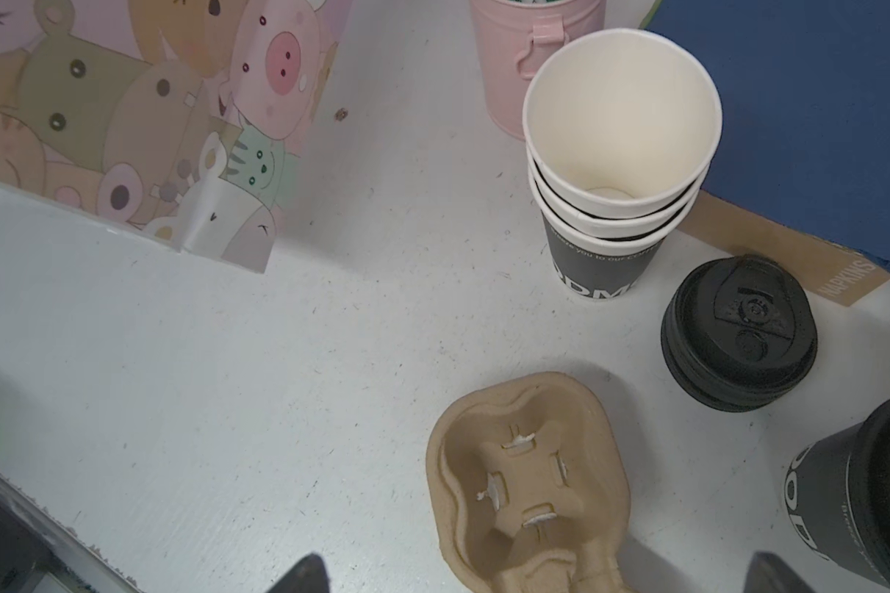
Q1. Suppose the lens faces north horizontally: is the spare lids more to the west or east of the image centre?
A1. East.

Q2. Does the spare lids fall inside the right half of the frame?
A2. Yes.

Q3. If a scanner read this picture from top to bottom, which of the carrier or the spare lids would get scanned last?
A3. The carrier.

